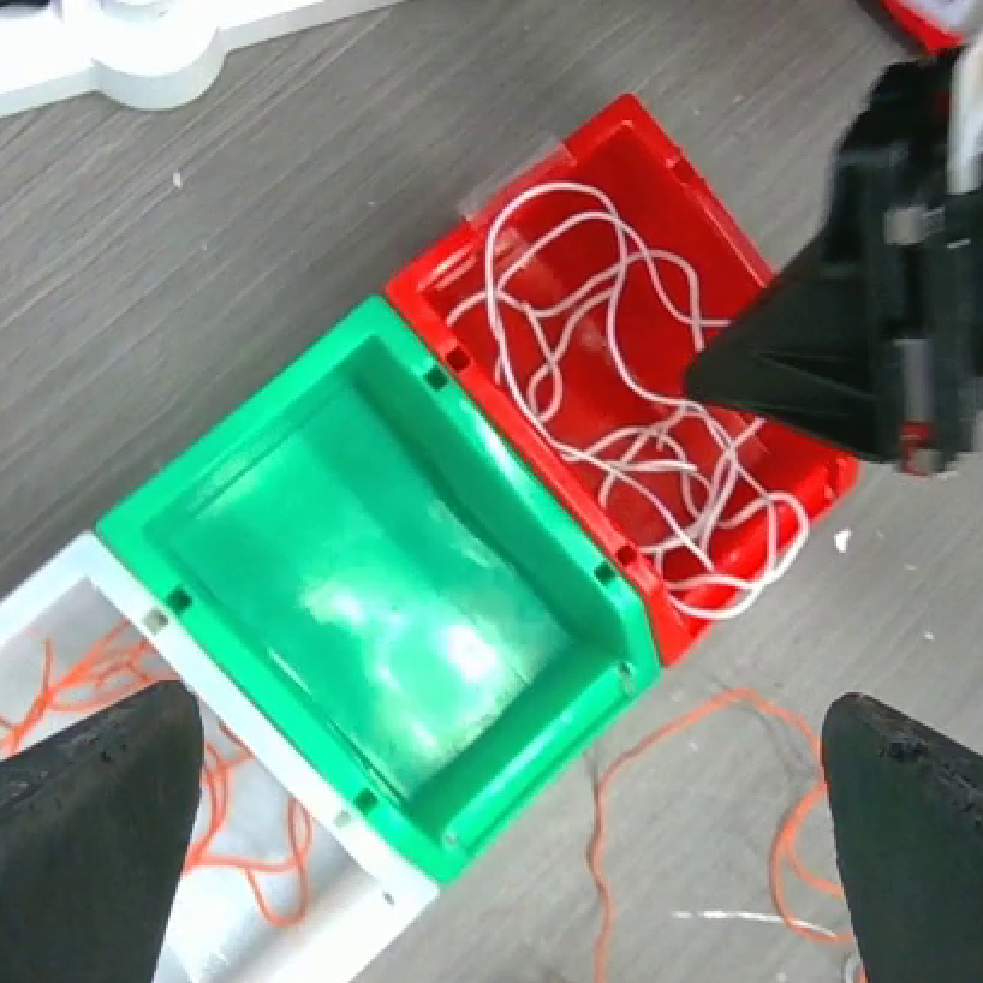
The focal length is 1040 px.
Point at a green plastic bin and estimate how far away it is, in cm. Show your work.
Pixel: (349, 541)
Opposite edges: (235, 412), (562, 765)
Size in the image = √((562 - 235)² + (765 - 412)²) = 481 px
Real size ≈ 18.0 cm
Distance from the camera = focal length · real size / size in the image = 1040 · 18.0 / 481 = 38.9 cm
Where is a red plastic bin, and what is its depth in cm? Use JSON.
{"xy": [618, 157], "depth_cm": 38.0}
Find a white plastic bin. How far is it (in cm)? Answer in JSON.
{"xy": [265, 957], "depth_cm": 39.7}
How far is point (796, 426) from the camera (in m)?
0.34
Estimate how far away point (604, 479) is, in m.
0.44
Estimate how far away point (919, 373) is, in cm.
27.7
